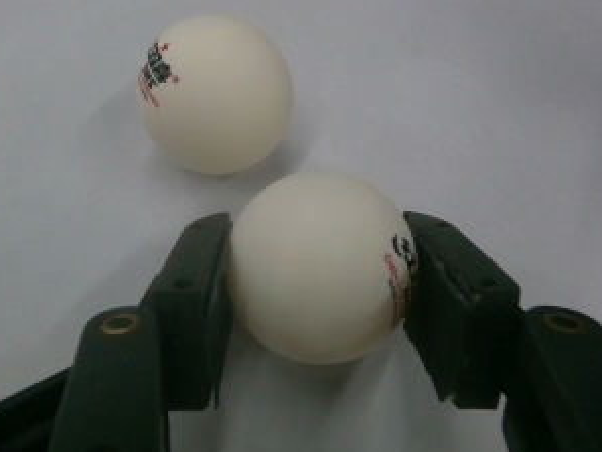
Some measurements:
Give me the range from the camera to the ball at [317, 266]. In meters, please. 0.067 m
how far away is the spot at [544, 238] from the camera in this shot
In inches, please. 5.5 in
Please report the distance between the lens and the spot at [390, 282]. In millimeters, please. 70 mm
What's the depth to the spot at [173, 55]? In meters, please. 0.097 m
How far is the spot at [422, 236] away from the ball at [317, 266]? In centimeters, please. 2.8 cm
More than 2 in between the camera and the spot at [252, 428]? Yes
